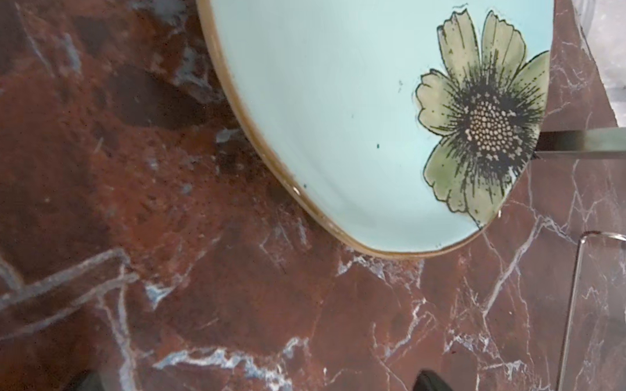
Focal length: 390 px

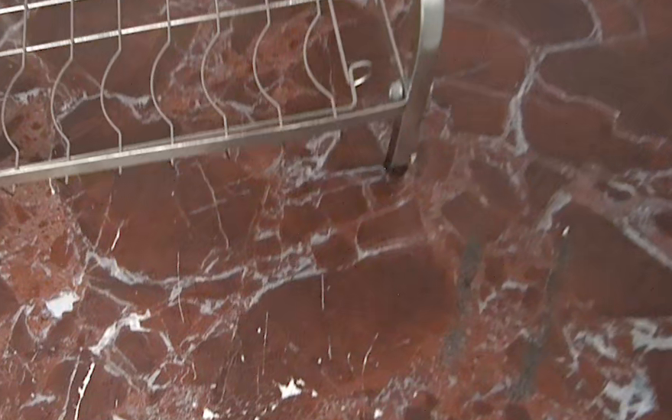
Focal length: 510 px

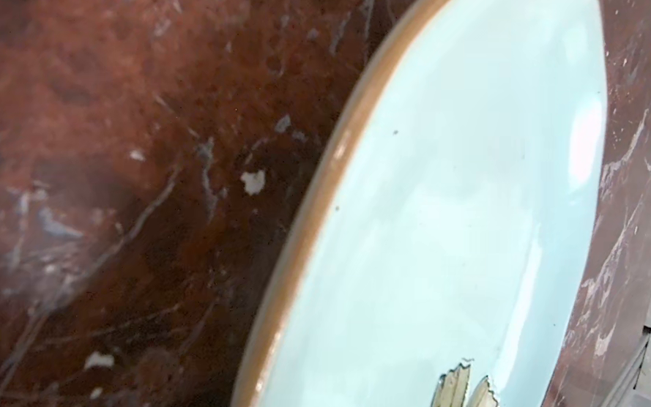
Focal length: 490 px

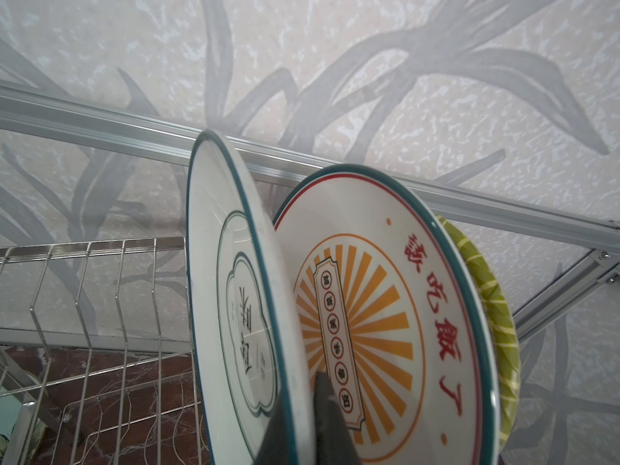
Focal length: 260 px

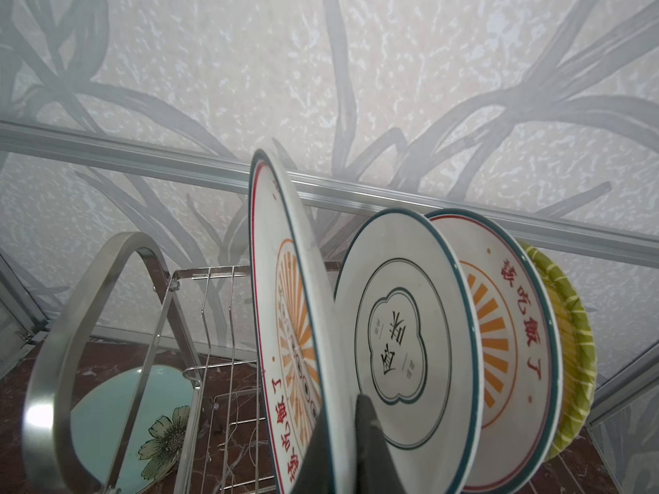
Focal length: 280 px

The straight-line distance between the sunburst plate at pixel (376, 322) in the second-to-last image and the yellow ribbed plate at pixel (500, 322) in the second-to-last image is 60 millimeters.
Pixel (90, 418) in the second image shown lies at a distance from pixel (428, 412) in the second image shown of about 200 millimeters.
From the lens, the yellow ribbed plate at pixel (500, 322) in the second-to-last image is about 133 millimeters away.
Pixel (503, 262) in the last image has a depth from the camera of 181 millimeters.
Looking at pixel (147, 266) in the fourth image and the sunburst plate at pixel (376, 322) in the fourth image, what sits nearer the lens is the sunburst plate at pixel (376, 322) in the fourth image.
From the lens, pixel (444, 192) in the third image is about 144 millimeters away.
